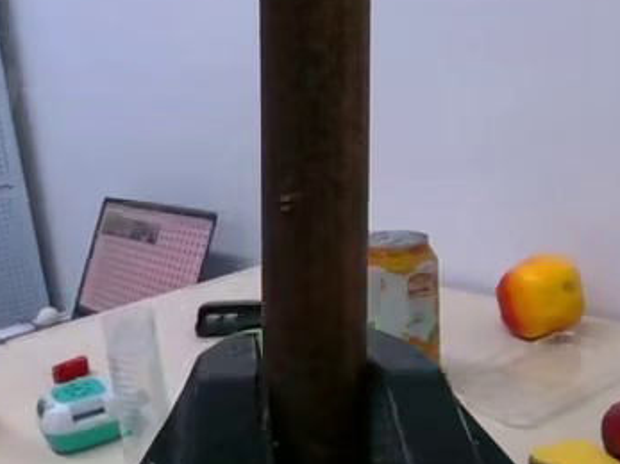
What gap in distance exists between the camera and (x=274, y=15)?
73 mm

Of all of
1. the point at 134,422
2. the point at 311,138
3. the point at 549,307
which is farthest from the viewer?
the point at 549,307

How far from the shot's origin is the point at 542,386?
565 millimetres

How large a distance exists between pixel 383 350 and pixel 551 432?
0.457 meters

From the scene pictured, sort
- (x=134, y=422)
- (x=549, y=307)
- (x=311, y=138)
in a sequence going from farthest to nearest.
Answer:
(x=549, y=307) > (x=134, y=422) > (x=311, y=138)

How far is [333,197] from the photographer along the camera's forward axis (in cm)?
7.5

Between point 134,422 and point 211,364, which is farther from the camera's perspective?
point 134,422

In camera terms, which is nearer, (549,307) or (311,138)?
(311,138)

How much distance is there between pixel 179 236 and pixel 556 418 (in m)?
0.790

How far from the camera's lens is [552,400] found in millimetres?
543

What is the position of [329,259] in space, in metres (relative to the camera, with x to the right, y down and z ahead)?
(0.002, 0.003, 0.075)

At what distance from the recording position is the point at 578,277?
0.687 m

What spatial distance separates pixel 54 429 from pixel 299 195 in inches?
18.94

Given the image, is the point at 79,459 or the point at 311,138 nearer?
the point at 311,138

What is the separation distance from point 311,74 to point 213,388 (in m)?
0.034

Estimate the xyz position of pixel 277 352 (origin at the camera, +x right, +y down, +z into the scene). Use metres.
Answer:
(-0.004, 0.013, 0.077)

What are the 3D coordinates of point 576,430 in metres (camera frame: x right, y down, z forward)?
(0.181, 0.137, 0.497)

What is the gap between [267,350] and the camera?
0.256 ft

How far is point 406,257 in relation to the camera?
0.563m

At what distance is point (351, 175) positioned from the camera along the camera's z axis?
75 mm

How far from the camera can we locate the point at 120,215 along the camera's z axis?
1296 mm
